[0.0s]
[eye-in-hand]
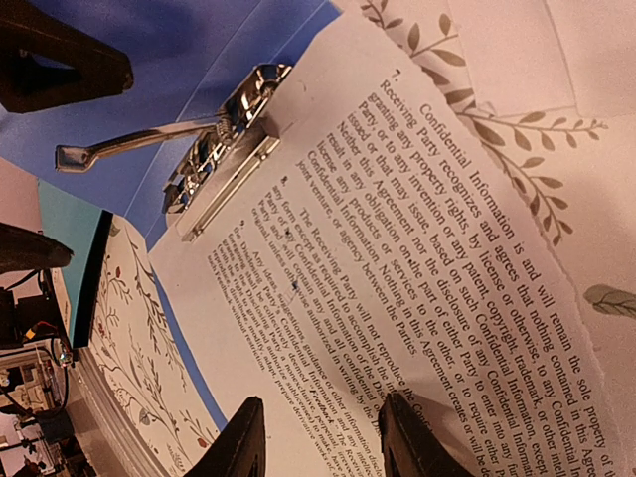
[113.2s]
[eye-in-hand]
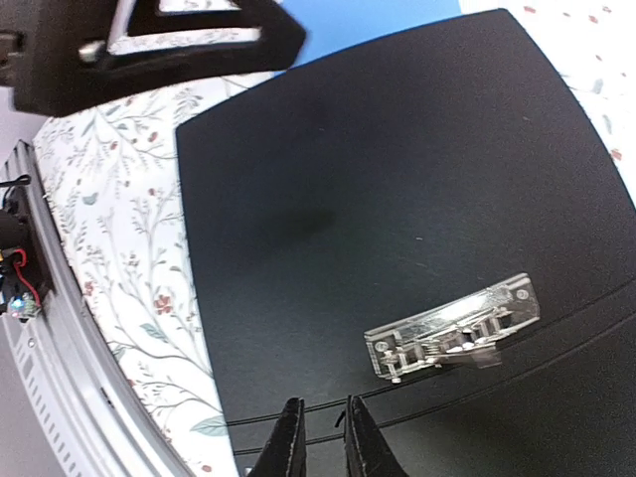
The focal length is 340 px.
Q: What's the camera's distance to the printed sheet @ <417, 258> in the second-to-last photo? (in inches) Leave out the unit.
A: 3.4
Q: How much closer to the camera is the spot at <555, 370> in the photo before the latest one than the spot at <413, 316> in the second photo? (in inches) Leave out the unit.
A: 4.5
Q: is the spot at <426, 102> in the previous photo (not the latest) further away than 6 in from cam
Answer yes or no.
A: No.
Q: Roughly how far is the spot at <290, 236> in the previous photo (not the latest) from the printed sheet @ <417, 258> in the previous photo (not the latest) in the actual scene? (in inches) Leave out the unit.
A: 1.7
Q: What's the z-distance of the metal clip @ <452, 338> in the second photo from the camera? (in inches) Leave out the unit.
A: 6.7
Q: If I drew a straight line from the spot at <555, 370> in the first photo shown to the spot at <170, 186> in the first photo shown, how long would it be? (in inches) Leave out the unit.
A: 6.1
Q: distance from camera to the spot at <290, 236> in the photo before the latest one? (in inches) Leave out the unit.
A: 4.3
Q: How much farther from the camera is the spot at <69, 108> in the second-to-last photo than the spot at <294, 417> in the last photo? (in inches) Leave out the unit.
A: 1.1
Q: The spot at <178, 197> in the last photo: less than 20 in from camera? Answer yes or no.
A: Yes.
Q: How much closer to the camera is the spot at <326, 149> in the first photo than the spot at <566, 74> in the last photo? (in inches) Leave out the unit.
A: 4.1
